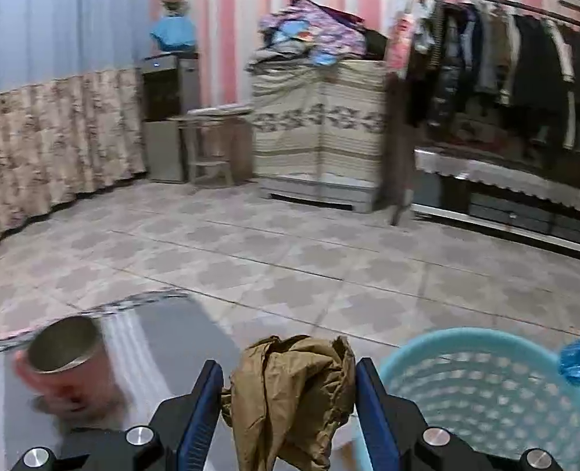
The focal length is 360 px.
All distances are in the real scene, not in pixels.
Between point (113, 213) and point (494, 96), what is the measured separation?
227.5 cm

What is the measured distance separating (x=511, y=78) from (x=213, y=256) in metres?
1.649

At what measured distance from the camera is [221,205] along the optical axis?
216.6 cm

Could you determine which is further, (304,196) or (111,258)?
(304,196)

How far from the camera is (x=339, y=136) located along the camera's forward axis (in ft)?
6.215

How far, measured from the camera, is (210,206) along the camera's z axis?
7.030ft

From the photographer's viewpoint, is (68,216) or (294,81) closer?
(294,81)

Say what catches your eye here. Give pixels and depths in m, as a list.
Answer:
- light blue basket (490, 417): 0.326 m
- grey striped mat (194, 335): 0.354 m
- pink mug (68, 370): 0.212 m
- crumpled brown paper wad (290, 402): 0.094 m

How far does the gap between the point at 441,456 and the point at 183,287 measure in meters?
1.345

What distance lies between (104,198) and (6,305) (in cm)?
138.8

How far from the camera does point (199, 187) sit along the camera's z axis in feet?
8.288

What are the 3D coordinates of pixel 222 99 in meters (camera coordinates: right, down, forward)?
(-0.513, -1.061, 2.611)

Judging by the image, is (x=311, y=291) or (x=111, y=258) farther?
(x=111, y=258)

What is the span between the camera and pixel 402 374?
0.980 feet

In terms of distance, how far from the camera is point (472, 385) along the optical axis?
1.083 feet

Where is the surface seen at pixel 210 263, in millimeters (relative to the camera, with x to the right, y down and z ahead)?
(-338, 117, 1495)

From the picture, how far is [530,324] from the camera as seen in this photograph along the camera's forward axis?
108.0cm

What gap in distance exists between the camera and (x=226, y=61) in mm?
2474
